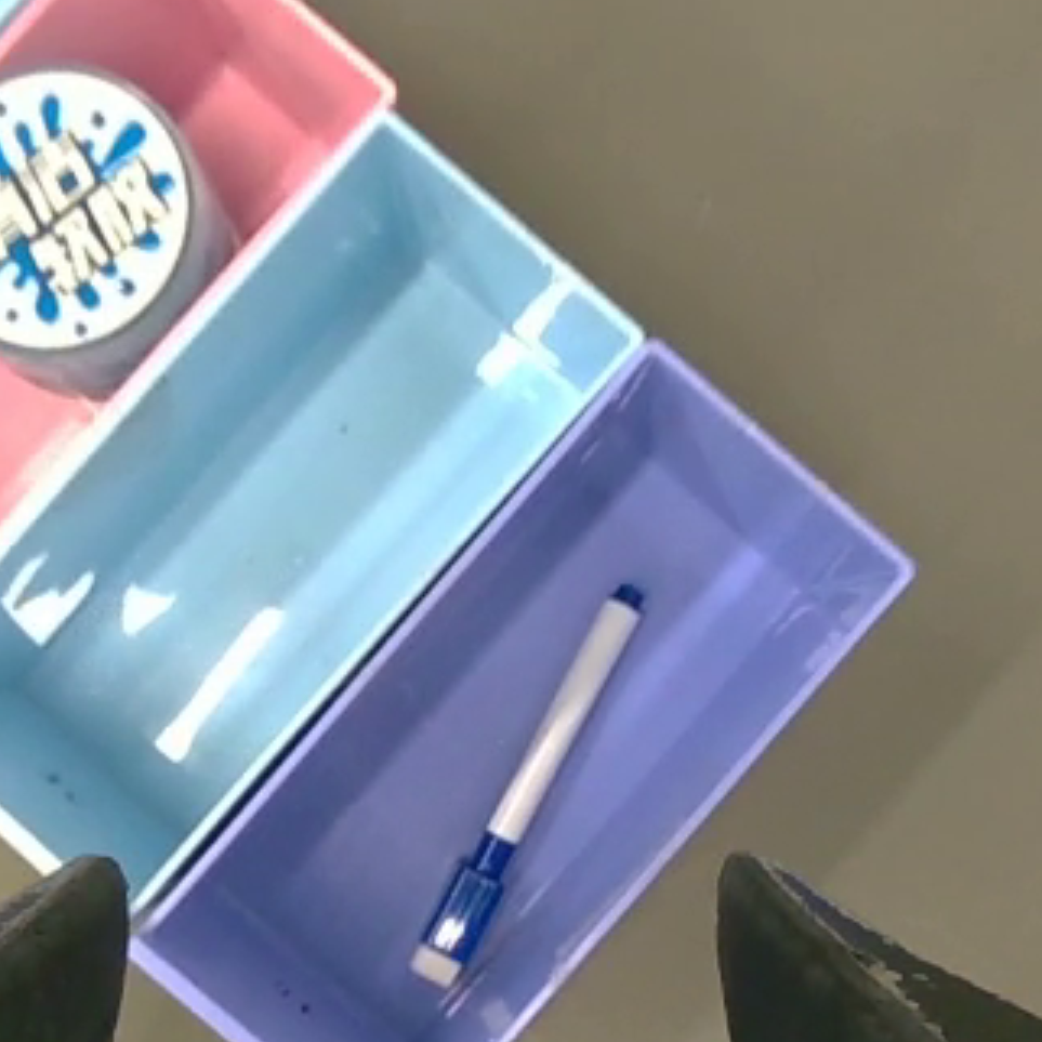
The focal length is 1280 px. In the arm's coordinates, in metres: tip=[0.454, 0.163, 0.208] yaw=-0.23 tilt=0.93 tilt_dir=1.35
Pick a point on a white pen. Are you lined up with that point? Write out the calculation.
White pen: pixel (530, 787)
Spot straight below the gripper: (438, 827)
Offset right in the image ≈ 0.024 m
Offset up in the image ≈ 0.011 m
Image right, in the arm's axes = (cos(yaw), sin(yaw)) = (cos(-0.23), sin(-0.23)) = (0.974, -0.228)
Image up, in the arm's axes = (-sin(yaw), cos(yaw)) = (0.228, 0.974)
Move = offset right × image right + offset up × image up = 0.024 × (0.974, -0.228) + 0.011 × (0.228, 0.974) = (0.026, 0.005) m
Target = tip + move = (0.454, 0.163) + (0.026, 0.005) = (0.480, 0.168) m
Distance to move = √(0.026² + 0.005²) = 0.026 m
Lined up (within 0.02 m)? 0.026 ≥ 0.02, so no
